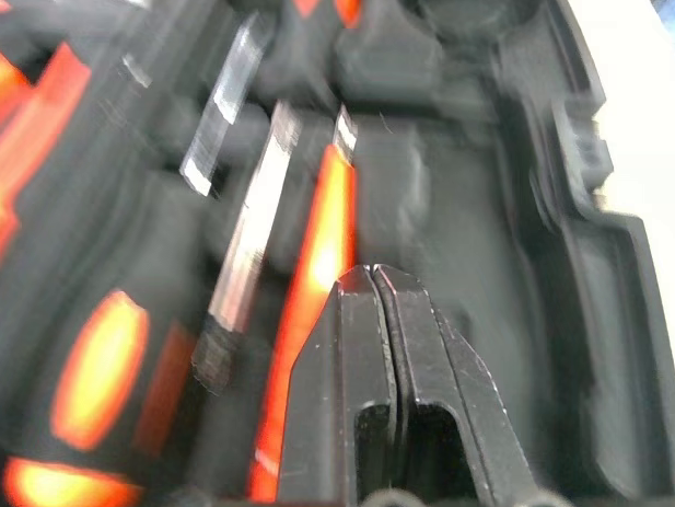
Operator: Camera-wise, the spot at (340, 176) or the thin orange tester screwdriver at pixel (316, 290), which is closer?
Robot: The thin orange tester screwdriver at pixel (316, 290)
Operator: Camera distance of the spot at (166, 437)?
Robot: 0.089 m
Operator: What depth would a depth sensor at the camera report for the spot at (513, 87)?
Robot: 0.141 m
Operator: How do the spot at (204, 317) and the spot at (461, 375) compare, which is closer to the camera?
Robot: The spot at (461, 375)
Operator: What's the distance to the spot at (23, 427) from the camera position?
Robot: 0.082 m
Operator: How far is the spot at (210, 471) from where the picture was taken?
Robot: 0.085 m
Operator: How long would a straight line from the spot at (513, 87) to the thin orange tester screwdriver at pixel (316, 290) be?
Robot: 0.099 m
